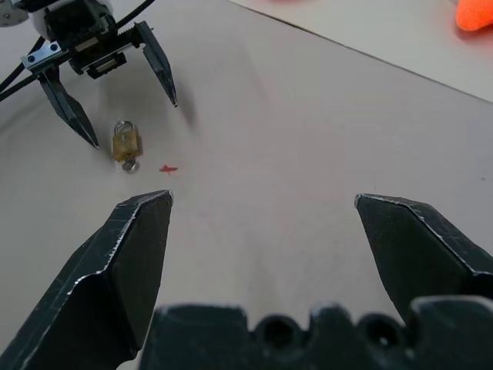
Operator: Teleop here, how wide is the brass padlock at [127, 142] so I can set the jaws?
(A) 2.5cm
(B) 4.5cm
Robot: A
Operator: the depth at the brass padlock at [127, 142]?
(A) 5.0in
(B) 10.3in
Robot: B
